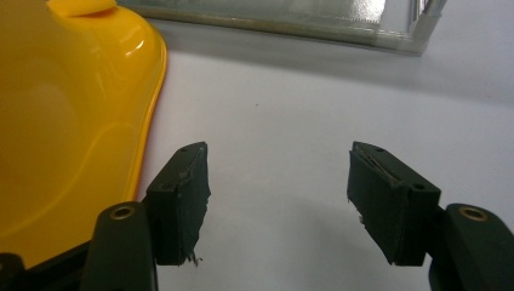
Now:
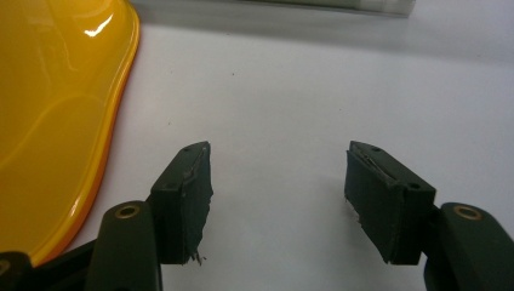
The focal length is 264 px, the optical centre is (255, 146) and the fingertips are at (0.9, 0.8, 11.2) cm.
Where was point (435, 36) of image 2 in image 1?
[447, 76]
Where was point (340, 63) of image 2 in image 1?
[357, 97]
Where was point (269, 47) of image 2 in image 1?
[291, 79]
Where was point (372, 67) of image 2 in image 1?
[388, 102]
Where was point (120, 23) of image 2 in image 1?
[150, 49]
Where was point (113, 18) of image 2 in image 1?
[144, 44]
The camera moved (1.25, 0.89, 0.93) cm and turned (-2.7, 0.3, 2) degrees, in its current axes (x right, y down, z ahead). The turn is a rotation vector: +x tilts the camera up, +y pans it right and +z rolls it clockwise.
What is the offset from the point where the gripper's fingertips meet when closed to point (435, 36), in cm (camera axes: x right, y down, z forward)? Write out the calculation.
Same point in image 1: (447, 76)
Lens distortion: small
Corrected for the turn = (447, 76) rotated by (2.7, -0.3, -2) degrees = (445, 56)
Shift in y = 56 - 36 = 20 px
Pixels from centre = 56 - 146 = -90 px
Depth = (focal length * move down - pixels from centre * move ahead) / shift = (264 * 0.89 - (-90) * 0.93) / 20 = (234.96 - (-83.7)) / 20 = 318.66 / 20 = 15.9 cm
Right of the camera: about 11.0 cm
Down from the camera: about -6.7 cm
Offset = (right, down, depth) - fingertips = (11.0, -6.7, 15.9) - (0.9, 0.8, 11.2) = (10.1, -7.5, 4.7) cm
Would the fingertips close on that exact spot? no
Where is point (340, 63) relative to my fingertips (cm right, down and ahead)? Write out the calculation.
Same point in image 1: (357, 97)
Lens distortion: small
Corrected for the turn = (357, 97) rotated by (2.7, -0.3, -2) degrees = (354, 81)
Shift in y = 81 - 63 = 18 px
Pixels from centre = 81 - 146 = -65 px
Depth = (focal length * move down - pixels from centre * move ahead) / shift = (264 * 0.89 - (-65) * 0.93) / 18 = (234.96 - (-60.45)) / 18 = 295.41 / 18 = 16.4 cm
Right of the camera = (x - centre x) * depth / focal length = (340 - 255) * 16.4 / 264 = 5.3 cm
Down from the camera = (y - centre y) * depth / focal length = (63 - 146) * 16.4 / 264 = -5.2 cm
Offset = (right, down, depth) - fingertips = (5.3, -5.2, 16.4) - (0.9, 0.8, 11.2) = (4.4, -6.0, 5.2) cm
Would the fingertips close on that exact spot? no
